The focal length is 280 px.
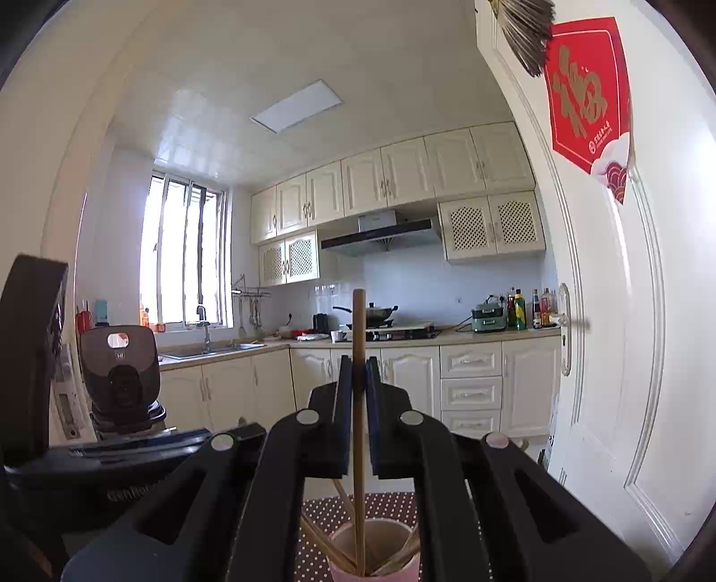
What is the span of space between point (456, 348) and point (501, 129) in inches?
53.81

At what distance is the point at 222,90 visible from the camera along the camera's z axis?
1.02 metres

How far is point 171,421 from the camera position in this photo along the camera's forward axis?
101.5 cm

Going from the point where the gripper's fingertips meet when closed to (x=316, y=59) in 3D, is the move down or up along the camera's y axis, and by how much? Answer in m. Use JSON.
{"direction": "up", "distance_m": 1.113}

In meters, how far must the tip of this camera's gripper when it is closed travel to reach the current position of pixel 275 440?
0.07

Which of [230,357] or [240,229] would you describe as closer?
[230,357]

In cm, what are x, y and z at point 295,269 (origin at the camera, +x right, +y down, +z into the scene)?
(-45.7, -16.8, 200.2)

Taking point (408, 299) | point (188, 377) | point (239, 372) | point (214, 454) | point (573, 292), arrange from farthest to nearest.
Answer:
point (408, 299) → point (239, 372) → point (188, 377) → point (573, 292) → point (214, 454)

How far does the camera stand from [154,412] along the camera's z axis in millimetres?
569

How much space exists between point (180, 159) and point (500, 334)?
230.7cm

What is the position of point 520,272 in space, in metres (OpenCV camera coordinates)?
(1.034, -0.126, 1.549)

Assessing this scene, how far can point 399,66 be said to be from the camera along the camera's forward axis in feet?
3.29

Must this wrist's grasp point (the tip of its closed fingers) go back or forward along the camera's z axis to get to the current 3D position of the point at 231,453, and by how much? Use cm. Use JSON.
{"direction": "back", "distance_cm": 6.9}

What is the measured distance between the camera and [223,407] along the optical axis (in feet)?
4.33

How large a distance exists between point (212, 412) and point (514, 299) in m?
1.84

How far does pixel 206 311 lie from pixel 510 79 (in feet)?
6.79

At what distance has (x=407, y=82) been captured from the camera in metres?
1.12

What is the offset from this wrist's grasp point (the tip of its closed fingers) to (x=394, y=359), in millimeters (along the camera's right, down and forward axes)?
(210, 355, 1457)

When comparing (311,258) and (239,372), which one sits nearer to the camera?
(239,372)

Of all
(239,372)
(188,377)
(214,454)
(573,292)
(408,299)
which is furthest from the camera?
(408,299)

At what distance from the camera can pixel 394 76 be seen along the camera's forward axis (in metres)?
1.08

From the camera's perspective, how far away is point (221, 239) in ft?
6.19

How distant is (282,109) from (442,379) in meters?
1.77

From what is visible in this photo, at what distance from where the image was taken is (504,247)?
4.768 ft

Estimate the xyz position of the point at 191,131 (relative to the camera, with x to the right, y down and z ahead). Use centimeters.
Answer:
(-102.2, -98.7, 126.8)

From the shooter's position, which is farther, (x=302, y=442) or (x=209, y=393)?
(x=209, y=393)

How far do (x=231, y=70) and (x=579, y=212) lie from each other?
146.6 centimetres
